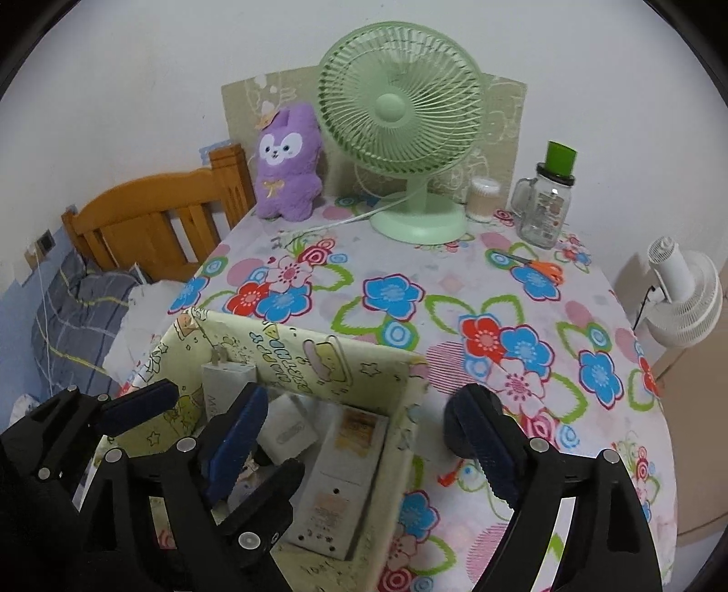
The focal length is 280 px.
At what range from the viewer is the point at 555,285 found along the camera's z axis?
0.349 metres

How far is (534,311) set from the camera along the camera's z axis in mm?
315

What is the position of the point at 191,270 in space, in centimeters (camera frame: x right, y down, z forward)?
(-51.1, -12.6, 72.6)

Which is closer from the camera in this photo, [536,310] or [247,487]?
[247,487]

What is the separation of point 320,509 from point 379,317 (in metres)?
0.213

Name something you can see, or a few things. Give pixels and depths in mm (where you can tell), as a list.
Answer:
- flowered tablecloth [391, 292]: 344 mm
- white fan [687, 301]
- long white power strip [337, 483]: 174 mm

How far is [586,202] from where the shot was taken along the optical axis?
0.450 meters

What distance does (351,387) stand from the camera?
0.203 meters

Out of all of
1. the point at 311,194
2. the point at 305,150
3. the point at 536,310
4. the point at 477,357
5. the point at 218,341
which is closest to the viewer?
the point at 218,341

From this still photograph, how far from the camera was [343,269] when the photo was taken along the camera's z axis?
1.245ft

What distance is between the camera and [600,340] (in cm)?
27.5

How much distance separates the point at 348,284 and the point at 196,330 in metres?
0.204

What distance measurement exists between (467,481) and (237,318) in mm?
227

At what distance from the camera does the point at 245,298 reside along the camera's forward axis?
0.352m

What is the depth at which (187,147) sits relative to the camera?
1.591 ft

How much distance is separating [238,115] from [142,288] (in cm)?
44.6

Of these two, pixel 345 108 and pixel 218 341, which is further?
pixel 345 108

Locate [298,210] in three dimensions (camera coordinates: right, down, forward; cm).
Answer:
(-11.4, -18.3, 47.5)
